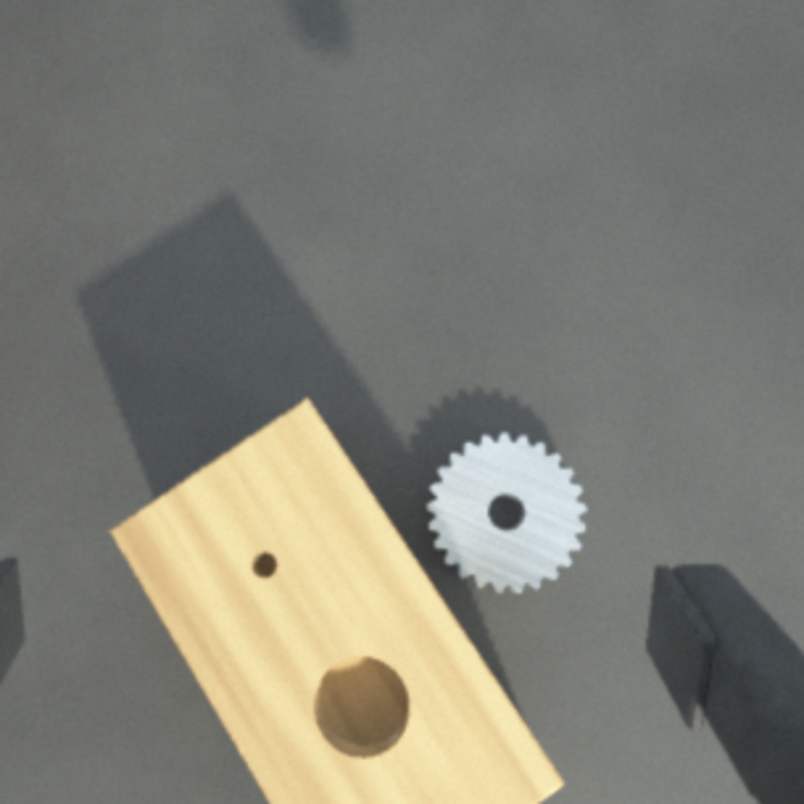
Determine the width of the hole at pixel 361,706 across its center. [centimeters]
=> 1.7
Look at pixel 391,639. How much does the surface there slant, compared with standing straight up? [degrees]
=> 90
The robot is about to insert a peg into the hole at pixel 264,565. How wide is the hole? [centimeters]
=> 0.5
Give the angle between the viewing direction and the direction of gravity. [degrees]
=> 8
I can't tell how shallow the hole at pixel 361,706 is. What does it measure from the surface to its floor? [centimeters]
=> 1.1
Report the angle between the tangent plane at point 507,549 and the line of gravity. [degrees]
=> 90
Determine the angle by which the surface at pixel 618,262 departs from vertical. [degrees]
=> 90
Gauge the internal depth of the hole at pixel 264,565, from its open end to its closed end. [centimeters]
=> 0.7
